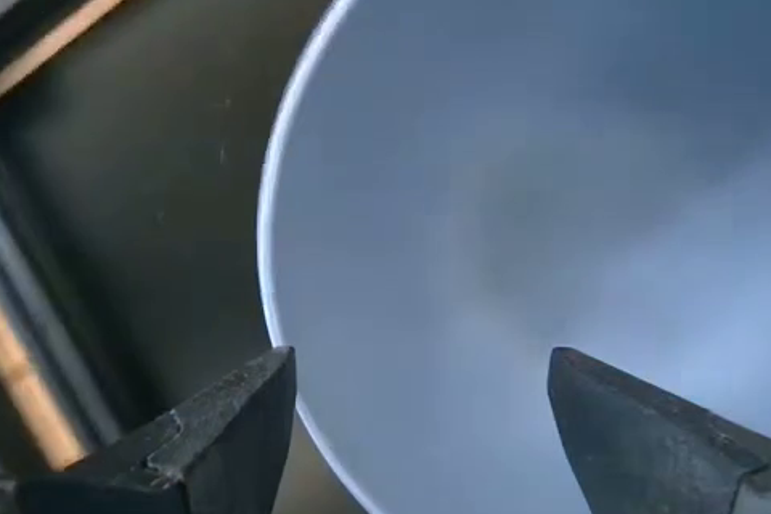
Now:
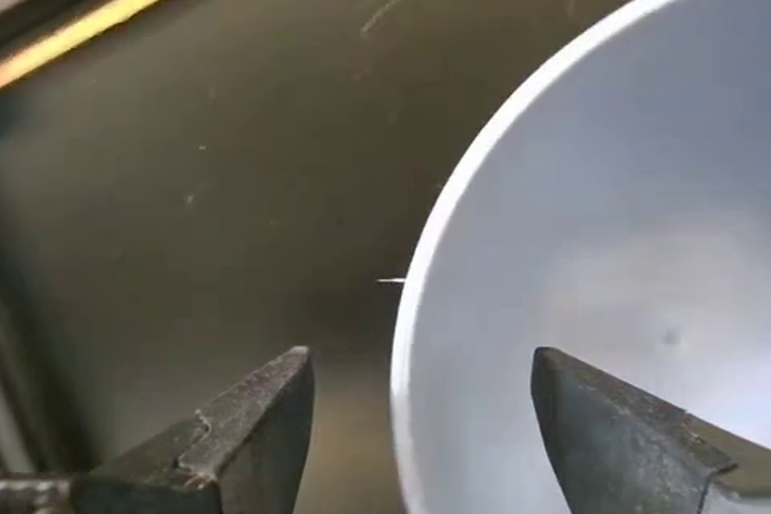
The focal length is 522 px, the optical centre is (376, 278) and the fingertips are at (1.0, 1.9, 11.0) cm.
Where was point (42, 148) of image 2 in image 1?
[79, 125]
